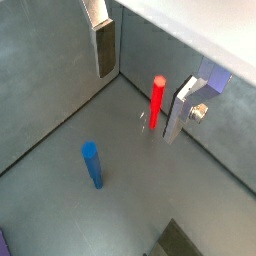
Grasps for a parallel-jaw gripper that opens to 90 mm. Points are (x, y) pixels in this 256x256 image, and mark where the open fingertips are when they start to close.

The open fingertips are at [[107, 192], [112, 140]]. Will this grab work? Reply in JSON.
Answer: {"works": false, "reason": "slips"}

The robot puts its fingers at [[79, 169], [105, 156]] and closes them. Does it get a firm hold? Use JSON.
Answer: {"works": true}

